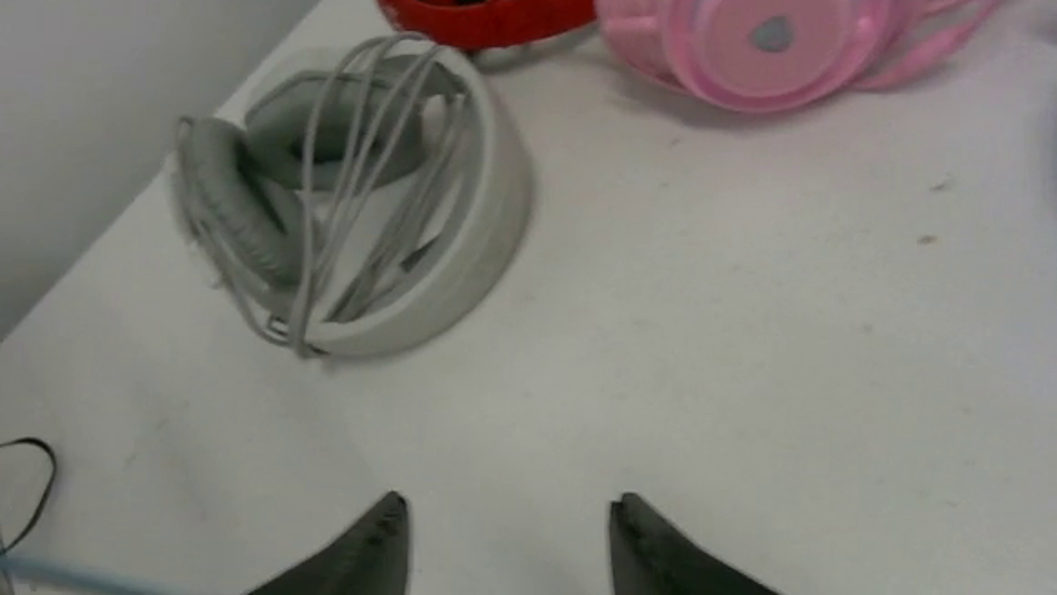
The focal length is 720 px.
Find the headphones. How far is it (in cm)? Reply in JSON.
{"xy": [337, 130], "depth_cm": 42.4}
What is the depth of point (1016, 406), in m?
0.256
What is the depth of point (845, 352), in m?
0.293
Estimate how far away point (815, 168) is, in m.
0.336
